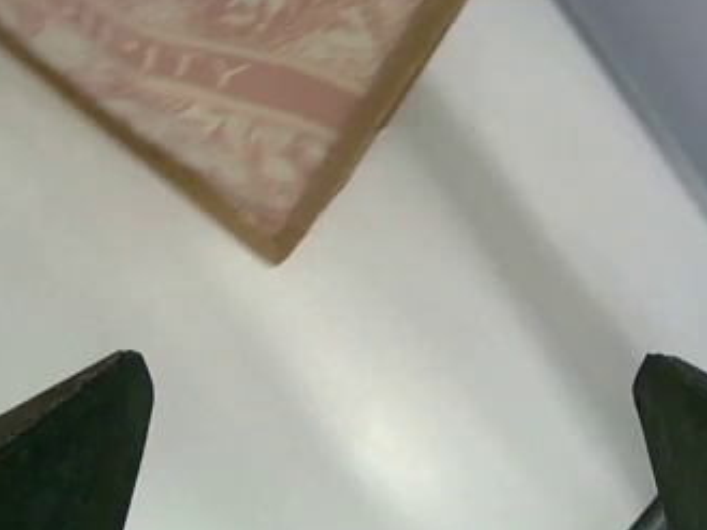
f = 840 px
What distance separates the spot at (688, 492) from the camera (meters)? roughly 0.125 meters
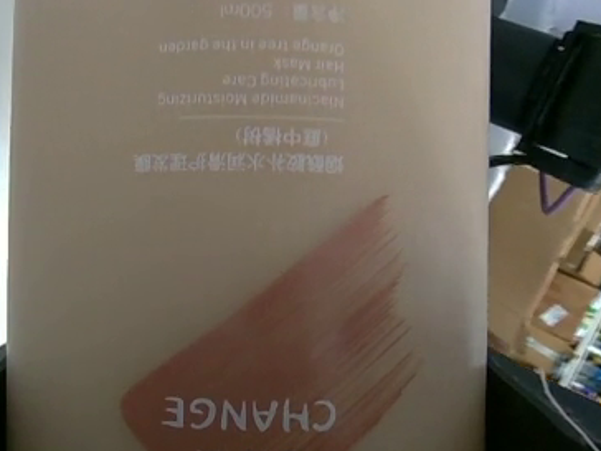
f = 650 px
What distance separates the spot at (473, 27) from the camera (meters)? roughly 0.109 meters
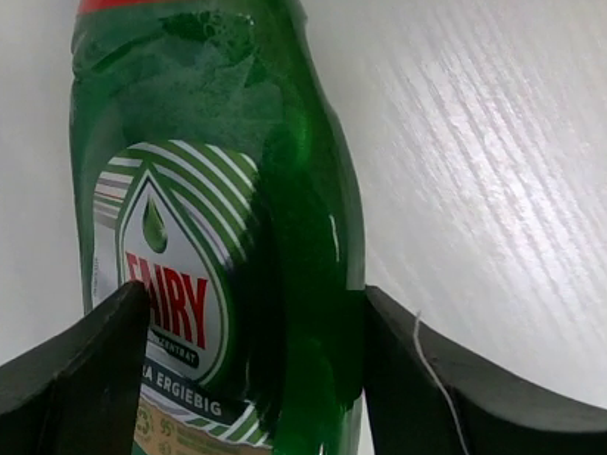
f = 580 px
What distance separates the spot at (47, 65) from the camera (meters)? roughly 0.164 meters
